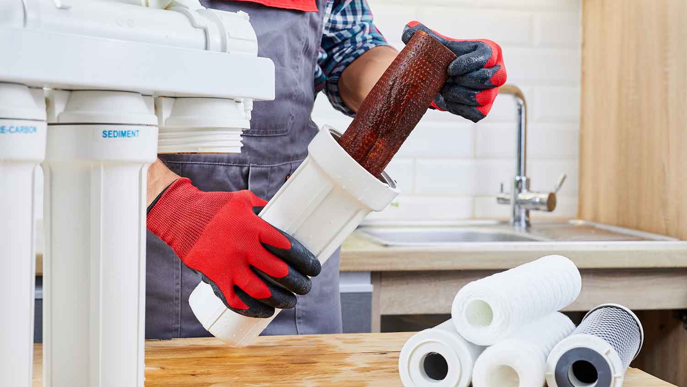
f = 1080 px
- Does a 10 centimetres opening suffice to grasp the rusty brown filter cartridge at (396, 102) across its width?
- Yes.
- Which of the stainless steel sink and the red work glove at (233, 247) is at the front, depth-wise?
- The red work glove.
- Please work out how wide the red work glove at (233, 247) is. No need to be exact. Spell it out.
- Twelve centimetres.
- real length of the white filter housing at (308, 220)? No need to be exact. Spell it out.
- Twenty-seven centimetres.
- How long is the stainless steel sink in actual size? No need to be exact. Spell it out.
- Eighty-one centimetres.
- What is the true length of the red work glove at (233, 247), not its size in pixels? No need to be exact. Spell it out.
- Twenty-two centimetres.
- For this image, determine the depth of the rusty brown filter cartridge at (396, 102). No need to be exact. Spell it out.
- One hundred twenty-five centimetres.
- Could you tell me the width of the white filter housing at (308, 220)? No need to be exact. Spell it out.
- Ten centimetres.
